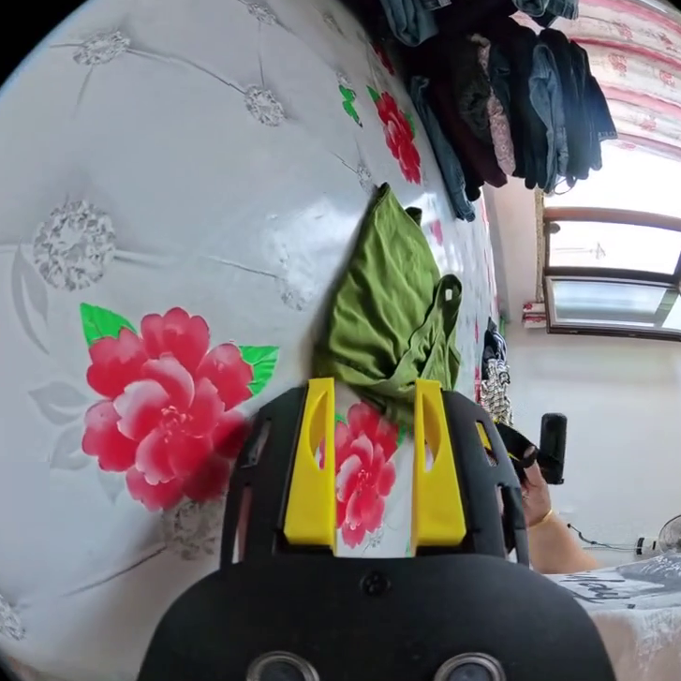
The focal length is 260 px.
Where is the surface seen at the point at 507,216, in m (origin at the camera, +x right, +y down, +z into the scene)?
(1.193, -0.978, 1.617)

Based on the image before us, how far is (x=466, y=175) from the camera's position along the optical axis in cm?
54.5

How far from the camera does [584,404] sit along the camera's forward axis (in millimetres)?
1525

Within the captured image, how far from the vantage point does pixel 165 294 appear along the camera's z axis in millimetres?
103

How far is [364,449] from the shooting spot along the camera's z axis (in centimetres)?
22.2

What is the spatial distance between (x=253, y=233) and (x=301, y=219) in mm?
43

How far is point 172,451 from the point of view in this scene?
9.7 centimetres

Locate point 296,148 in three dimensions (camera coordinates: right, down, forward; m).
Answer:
(-0.036, -0.139, 0.166)

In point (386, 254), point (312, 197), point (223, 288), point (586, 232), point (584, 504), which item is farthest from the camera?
point (586, 232)

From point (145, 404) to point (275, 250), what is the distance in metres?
0.108

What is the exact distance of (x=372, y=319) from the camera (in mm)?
223

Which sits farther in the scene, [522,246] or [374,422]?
[522,246]

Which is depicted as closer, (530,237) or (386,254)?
(386,254)

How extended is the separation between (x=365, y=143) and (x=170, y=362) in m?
0.278

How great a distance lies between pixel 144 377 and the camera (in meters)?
0.093

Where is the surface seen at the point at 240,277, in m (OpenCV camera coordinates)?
(-0.053, -0.034, 0.136)

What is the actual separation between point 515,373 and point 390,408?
2.417 m

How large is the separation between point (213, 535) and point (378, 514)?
7.45 inches

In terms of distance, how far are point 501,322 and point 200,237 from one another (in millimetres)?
2712

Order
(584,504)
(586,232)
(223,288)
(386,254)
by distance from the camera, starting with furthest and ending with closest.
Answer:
(586,232), (584,504), (386,254), (223,288)

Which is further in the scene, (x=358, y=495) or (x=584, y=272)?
(x=584, y=272)

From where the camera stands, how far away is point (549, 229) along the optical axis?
170.6cm

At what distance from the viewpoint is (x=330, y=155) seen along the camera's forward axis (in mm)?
197
